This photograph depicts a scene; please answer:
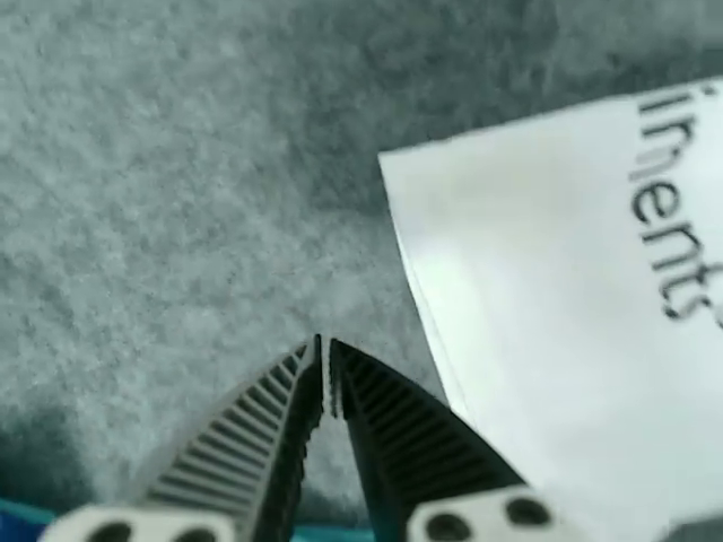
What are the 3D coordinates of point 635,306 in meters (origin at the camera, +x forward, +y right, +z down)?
(0.159, 0.086, 0.011)

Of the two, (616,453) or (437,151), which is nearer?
(437,151)

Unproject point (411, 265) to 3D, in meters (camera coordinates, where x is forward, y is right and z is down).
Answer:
(0.161, 0.017, -0.002)

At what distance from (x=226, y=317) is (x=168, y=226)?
1.36 inches

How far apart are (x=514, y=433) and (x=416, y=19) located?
133 mm

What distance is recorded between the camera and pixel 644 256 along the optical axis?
0.508 ft

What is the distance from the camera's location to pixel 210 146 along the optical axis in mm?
154

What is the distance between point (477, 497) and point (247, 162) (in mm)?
115

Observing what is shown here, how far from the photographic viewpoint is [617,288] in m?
0.16

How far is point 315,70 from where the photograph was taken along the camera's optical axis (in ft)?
0.48

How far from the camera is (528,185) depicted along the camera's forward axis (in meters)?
0.15

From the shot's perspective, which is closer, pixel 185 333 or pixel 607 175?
pixel 607 175

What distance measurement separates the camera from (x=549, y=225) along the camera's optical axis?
0.15 m

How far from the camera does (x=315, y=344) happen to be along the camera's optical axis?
12.9cm

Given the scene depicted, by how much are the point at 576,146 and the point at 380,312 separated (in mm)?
77

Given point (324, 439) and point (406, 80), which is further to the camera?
point (324, 439)

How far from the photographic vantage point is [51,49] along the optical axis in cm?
14.8

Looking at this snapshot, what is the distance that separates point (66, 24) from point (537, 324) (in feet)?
0.55

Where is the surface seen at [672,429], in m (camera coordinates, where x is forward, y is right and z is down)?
(0.168, 0.103, 0.052)

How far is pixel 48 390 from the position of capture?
0.591ft

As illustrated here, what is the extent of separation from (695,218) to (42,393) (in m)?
0.22
